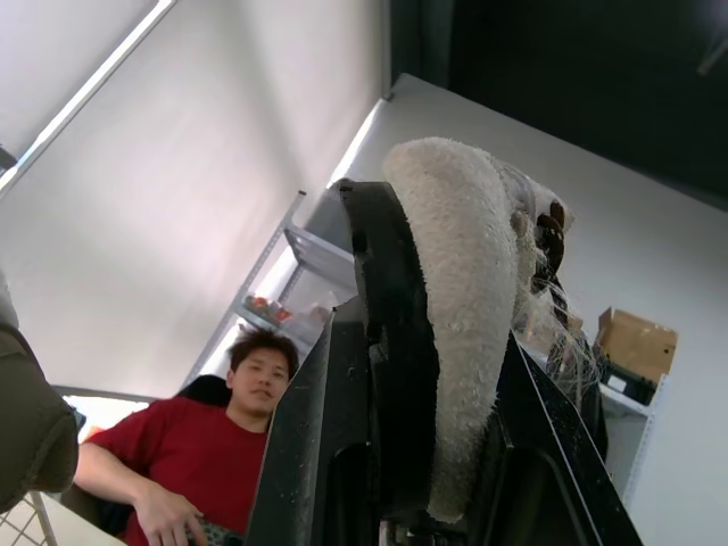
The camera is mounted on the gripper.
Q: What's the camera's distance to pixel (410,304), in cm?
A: Around 6.9 centimeters.
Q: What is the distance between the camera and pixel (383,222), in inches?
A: Roughly 3.0 inches.
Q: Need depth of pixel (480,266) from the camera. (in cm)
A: Maybe 6.5 centimeters.
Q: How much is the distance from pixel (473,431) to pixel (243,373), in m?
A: My estimate is 1.199 meters.
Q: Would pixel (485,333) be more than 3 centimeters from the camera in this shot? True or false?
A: true
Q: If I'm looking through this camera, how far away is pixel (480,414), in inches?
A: That's 2.5 inches.
